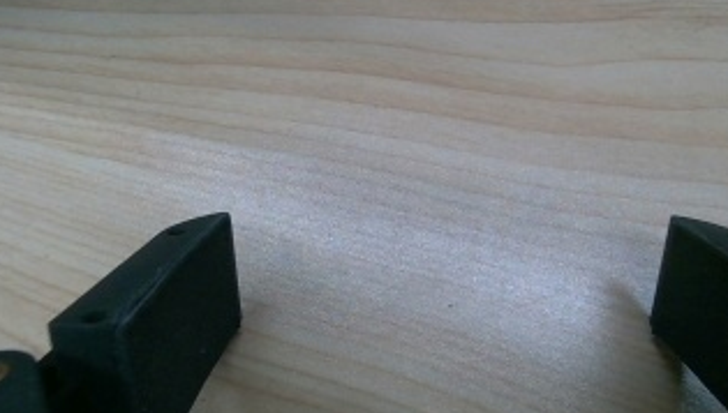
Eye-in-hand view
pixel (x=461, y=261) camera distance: 9 centimetres
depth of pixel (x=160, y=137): 11 centimetres
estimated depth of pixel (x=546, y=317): 8 centimetres
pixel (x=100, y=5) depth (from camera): 13 centimetres
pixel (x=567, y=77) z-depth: 10 centimetres
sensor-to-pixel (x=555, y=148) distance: 10 centimetres
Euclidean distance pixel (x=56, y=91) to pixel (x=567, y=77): 11 centimetres
